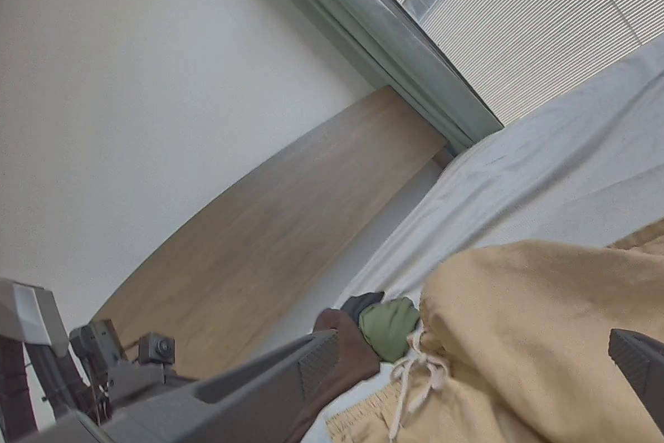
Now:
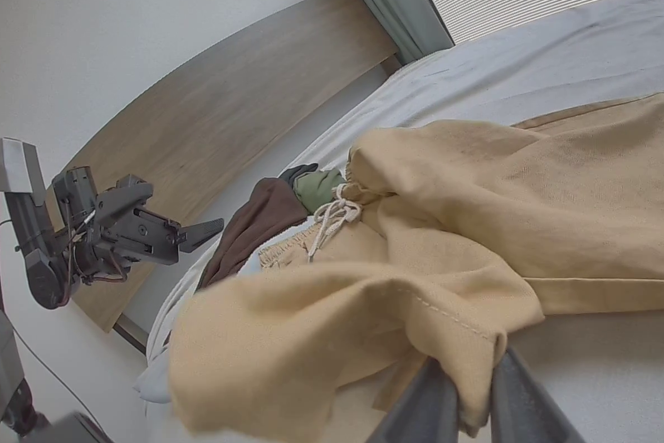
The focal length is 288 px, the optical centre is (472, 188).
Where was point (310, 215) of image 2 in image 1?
[384, 365]
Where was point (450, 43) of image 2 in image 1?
[499, 125]
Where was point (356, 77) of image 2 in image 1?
[411, 177]
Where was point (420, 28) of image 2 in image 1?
[465, 115]
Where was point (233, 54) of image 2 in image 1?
[282, 171]
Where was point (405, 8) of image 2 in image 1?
[446, 98]
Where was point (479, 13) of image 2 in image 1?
[522, 88]
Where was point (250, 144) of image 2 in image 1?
[310, 261]
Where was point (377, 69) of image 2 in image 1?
[430, 165]
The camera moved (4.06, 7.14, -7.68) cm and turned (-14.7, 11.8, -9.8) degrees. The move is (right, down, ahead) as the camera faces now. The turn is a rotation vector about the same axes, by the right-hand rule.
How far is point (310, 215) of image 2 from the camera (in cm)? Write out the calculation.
Match in image 1: (384, 365)
Lens distortion: too large to triangulate
Depth ≈ 41.8 cm
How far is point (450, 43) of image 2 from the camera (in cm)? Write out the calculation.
Match in image 1: (499, 125)
Lens distortion: too large to triangulate
Depth ≈ 117.1 cm
